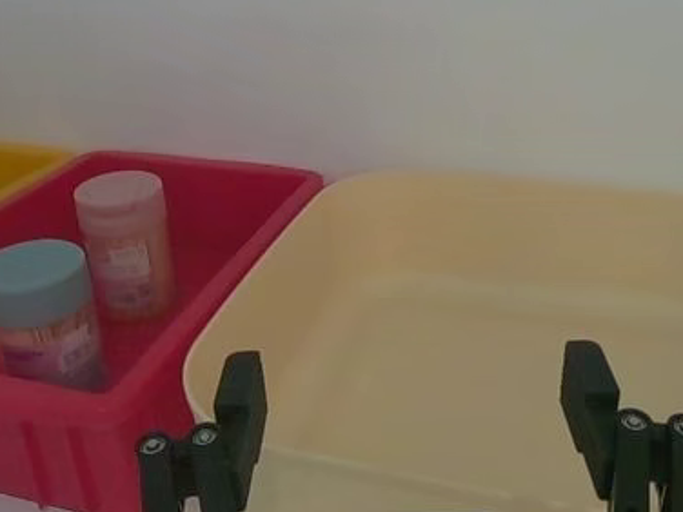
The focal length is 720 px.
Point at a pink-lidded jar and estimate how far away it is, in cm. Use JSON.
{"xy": [120, 209], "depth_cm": 39.7}
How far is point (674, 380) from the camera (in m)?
0.383
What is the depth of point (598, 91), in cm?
41.3
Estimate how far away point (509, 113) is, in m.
0.434
